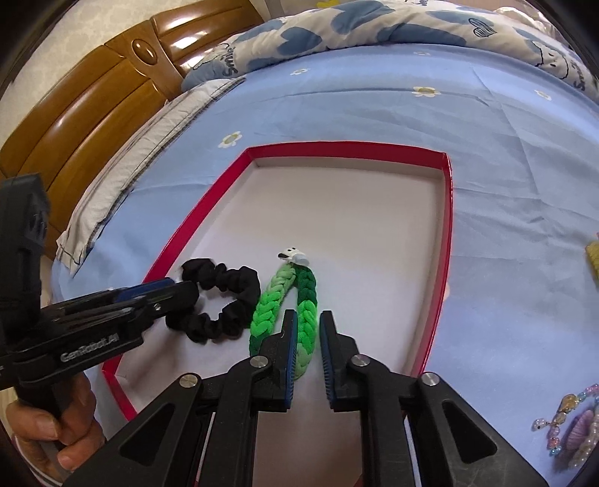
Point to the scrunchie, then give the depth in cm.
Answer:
[224,321], 14.0 cm

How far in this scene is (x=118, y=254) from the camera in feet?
0.89

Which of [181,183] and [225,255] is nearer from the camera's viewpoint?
[225,255]

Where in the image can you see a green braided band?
[273, 295]

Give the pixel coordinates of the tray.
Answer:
(198, 224)

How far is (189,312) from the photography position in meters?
0.15

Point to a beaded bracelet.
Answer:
(569, 423)

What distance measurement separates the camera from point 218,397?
0.06 m

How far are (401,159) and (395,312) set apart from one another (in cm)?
12.9

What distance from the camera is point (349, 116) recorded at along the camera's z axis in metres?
0.26

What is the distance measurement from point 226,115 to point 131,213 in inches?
11.16

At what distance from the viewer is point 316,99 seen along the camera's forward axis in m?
0.31

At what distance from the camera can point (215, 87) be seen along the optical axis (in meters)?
0.53

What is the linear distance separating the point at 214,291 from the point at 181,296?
0.114 ft

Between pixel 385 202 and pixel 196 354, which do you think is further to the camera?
pixel 385 202

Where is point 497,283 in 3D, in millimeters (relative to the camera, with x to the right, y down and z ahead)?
(125, 17, 110)

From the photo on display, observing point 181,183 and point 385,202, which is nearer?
point 385,202

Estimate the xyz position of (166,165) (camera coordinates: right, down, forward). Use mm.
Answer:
(-282, -190, 386)

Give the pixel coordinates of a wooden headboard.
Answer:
(93,112)

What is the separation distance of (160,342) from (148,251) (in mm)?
135

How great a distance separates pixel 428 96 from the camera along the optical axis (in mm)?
234

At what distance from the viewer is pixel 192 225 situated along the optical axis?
0.668ft
